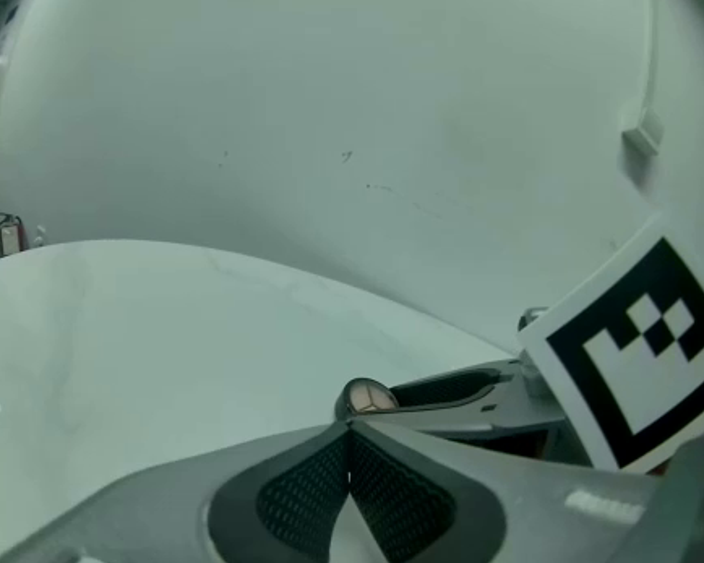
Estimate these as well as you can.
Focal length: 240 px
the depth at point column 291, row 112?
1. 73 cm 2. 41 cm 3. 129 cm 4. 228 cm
2.

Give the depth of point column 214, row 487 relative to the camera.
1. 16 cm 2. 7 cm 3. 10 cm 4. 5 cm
4.

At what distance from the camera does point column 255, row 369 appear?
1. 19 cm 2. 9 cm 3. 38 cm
1.

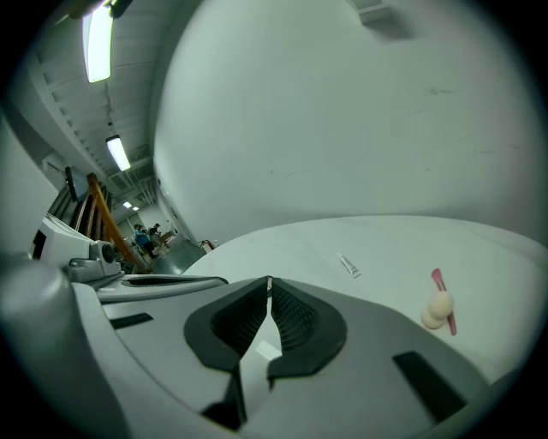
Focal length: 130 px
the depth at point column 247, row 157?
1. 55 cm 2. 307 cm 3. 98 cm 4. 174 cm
1.

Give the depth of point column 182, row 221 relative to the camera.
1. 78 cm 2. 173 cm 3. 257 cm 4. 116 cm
3.

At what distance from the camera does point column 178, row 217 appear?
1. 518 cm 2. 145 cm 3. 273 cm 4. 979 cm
3.

